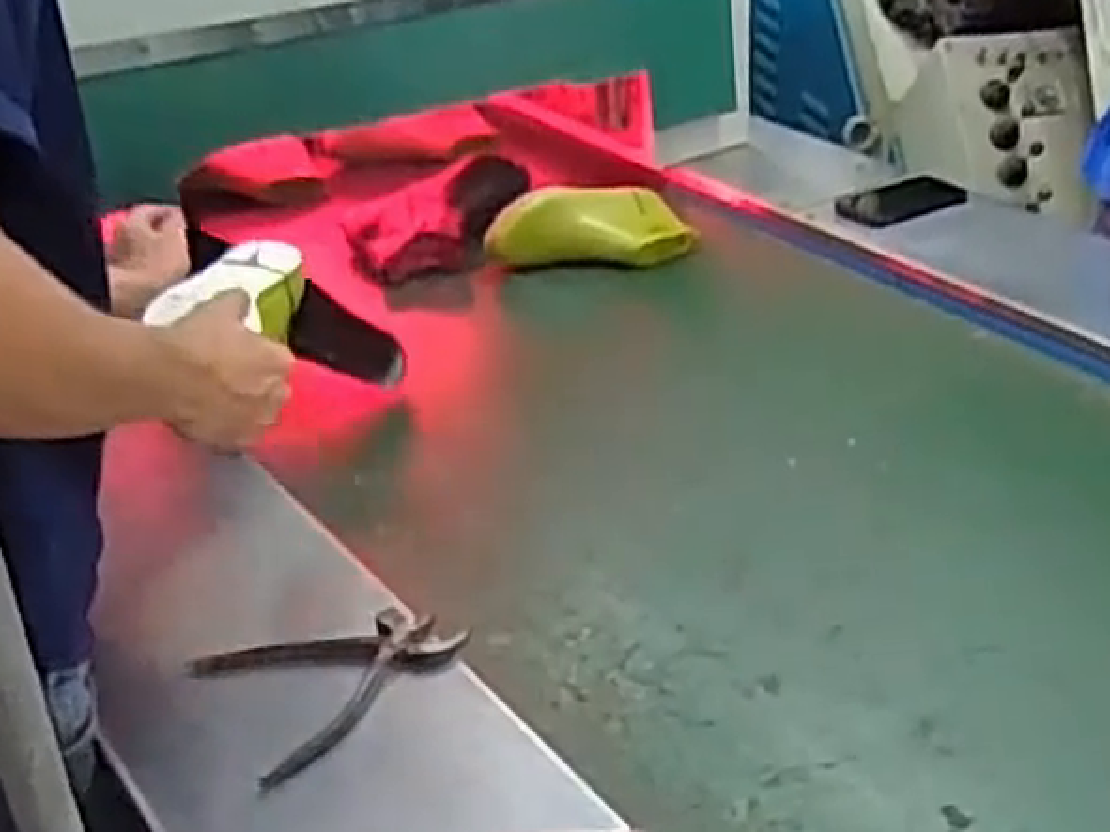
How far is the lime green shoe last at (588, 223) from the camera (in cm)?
160.8
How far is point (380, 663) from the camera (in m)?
0.94
